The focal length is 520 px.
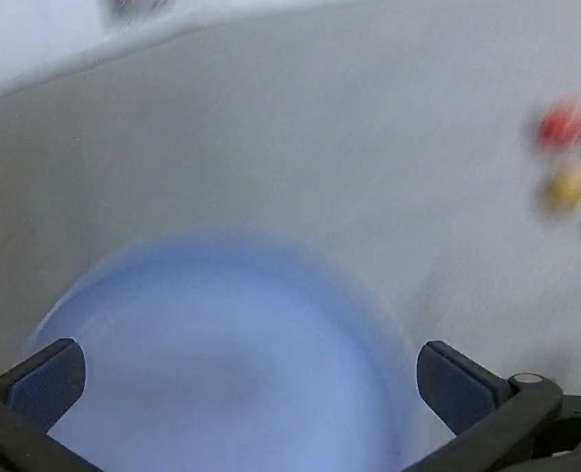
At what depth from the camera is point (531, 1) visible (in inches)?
15.84

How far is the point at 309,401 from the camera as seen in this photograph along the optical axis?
9.58 inches

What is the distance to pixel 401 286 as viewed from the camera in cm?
28.0

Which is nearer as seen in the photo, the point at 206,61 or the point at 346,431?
the point at 346,431

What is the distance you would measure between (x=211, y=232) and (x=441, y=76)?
0.671 ft

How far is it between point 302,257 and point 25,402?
0.20 metres

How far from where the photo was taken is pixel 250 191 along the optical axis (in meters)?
0.31

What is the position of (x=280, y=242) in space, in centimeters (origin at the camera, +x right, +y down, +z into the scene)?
(-0.6, 0.4, 29.3)

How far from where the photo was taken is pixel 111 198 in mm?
307

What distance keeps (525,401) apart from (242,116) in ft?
0.94

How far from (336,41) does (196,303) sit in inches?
9.08

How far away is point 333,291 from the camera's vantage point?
0.28 meters

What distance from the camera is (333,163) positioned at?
320 millimetres

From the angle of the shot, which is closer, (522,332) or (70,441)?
(70,441)

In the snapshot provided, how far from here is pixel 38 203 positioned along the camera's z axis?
0.30 meters

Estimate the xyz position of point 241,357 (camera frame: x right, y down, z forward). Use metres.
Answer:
(-0.024, 0.062, 0.253)

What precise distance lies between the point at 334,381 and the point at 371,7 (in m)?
0.30

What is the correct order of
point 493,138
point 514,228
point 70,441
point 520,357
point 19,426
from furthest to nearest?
point 493,138
point 514,228
point 520,357
point 70,441
point 19,426

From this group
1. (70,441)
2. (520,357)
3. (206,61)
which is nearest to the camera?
(70,441)

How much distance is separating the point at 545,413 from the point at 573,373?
21.0 cm

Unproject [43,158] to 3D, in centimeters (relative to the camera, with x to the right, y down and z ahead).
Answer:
(-16.9, -5.3, 32.2)

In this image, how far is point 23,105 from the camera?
1.137ft

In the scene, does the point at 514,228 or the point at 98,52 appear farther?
the point at 98,52
